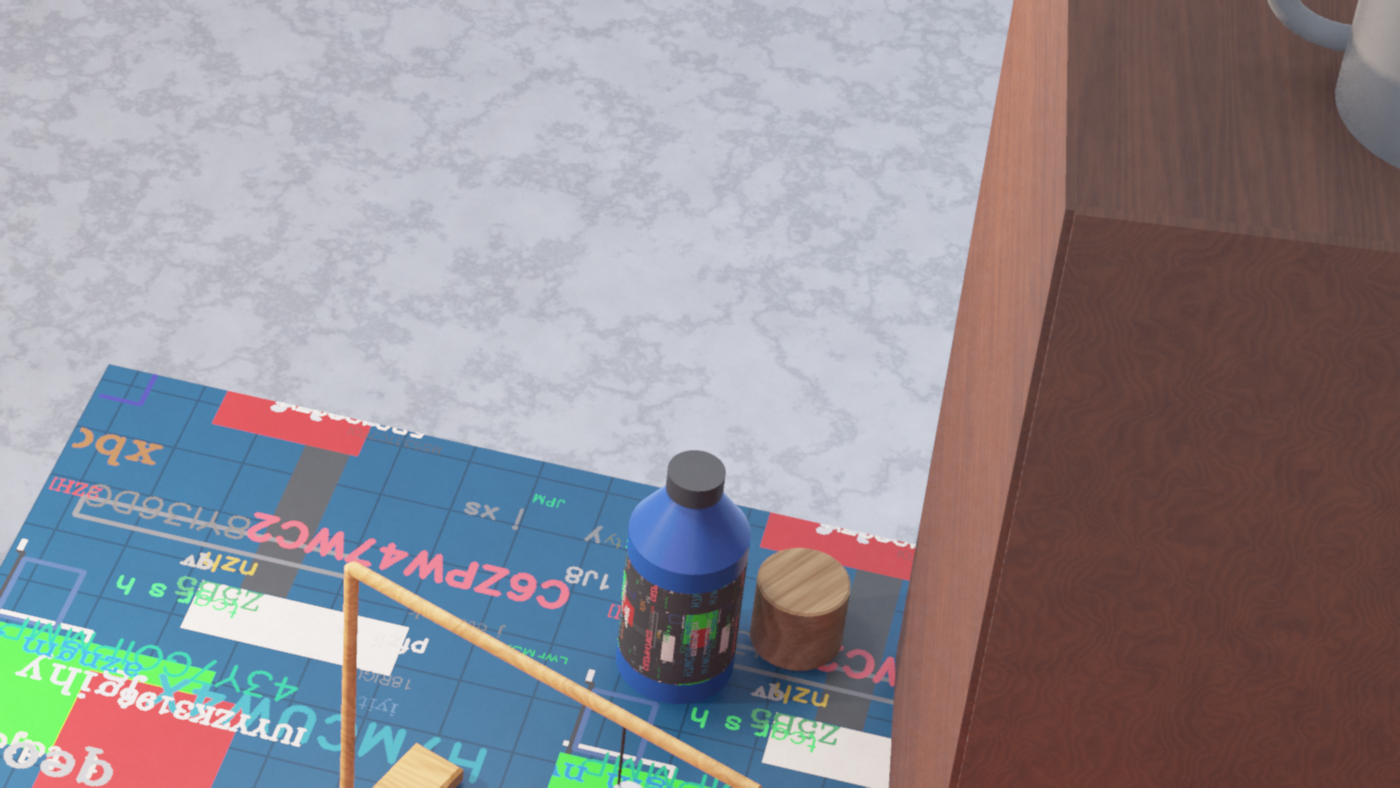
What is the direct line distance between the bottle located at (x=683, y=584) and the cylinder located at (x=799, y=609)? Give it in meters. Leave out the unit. 0.09
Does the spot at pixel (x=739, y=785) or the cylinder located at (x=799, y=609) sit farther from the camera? cylinder located at (x=799, y=609)
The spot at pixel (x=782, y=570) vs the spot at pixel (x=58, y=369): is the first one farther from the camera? no
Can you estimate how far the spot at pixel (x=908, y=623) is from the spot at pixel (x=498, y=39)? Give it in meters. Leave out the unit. 1.95
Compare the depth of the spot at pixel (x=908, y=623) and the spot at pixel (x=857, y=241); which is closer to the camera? spot at pixel (x=908, y=623)
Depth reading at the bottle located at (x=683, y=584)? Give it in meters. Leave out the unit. 1.80
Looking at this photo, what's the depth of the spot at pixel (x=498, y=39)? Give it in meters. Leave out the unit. 3.69
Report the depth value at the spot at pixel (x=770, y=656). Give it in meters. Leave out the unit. 1.89
